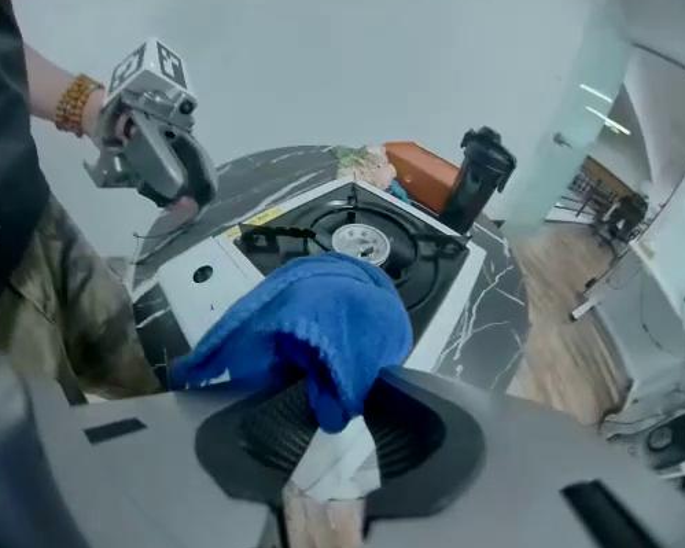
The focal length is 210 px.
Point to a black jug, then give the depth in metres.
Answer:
(479, 177), 0.298 metres

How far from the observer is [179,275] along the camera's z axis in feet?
0.601

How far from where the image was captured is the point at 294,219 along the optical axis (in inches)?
10.07

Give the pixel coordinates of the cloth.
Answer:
(306,320)

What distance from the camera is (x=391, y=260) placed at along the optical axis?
229 mm

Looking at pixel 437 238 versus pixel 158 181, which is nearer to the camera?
pixel 158 181

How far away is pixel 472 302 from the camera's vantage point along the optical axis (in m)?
0.304

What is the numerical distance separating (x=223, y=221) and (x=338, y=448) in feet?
1.294

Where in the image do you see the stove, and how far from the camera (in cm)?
[357, 239], 24.8 cm

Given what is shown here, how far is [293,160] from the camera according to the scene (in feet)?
1.809

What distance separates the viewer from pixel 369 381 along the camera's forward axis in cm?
9.0

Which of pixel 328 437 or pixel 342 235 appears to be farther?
pixel 342 235

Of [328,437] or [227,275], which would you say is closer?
[328,437]

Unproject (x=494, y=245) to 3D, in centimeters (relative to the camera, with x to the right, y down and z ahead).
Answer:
(35.1, -6.3, 41.2)

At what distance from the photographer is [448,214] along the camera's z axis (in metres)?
0.386

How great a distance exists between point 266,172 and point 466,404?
0.583 m

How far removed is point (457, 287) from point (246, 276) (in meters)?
0.223

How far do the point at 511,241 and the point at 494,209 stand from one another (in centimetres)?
46.9

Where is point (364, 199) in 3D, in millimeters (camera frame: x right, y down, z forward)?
(33, -111, 297)

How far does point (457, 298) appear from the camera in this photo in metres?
0.203
